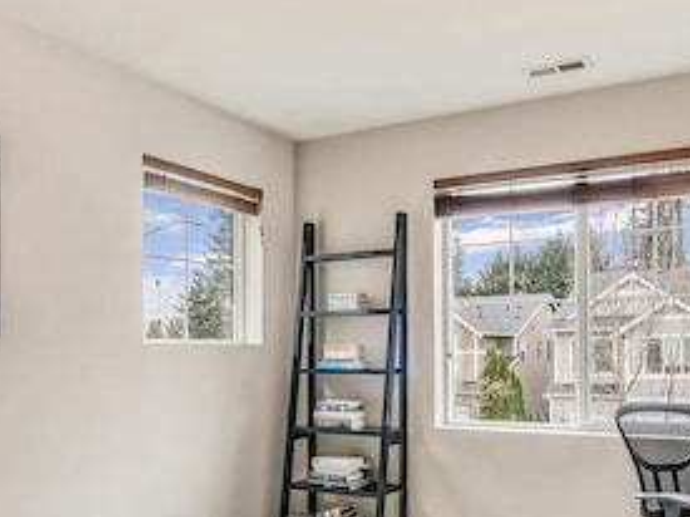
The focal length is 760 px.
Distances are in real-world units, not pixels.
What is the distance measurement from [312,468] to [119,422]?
3.85 feet

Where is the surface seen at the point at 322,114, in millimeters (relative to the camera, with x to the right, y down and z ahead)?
(-111, -739, 4132)

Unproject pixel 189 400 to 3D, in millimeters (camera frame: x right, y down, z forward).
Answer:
(-760, 706, 3726)

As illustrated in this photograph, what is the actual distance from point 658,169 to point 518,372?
1190 millimetres

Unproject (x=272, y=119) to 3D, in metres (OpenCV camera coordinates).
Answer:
(-0.38, -0.72, 4.21)

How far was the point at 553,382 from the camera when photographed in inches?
148

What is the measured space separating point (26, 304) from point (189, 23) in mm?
1254

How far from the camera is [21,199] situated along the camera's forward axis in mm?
3051

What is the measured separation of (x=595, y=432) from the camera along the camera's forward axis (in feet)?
11.6

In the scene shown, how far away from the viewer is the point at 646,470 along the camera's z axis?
8.54 feet

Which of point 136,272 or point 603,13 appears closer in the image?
point 603,13

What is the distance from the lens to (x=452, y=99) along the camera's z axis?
3883 mm

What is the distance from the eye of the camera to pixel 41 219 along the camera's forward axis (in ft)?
10.2

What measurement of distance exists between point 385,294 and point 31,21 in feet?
6.97

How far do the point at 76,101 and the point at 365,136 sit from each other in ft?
5.35

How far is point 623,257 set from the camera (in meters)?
3.65

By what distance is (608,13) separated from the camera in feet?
9.63

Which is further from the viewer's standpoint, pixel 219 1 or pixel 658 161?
pixel 658 161

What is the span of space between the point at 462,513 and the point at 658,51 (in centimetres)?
237

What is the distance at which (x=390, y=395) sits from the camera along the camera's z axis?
13.0 ft
